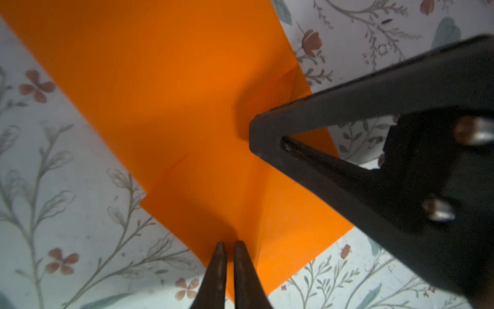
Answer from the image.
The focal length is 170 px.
(1) Horizontal alignment with the thin bright orange paper sheet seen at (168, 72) requires moving which way, left or right?
a: right
b: left
Solution: b: left
(2) Vertically, in the gripper's view, how far is the thin bright orange paper sheet from the jaws' center line?
a: 0.08 m up
b: 0.08 m down
Solution: a: 0.08 m up
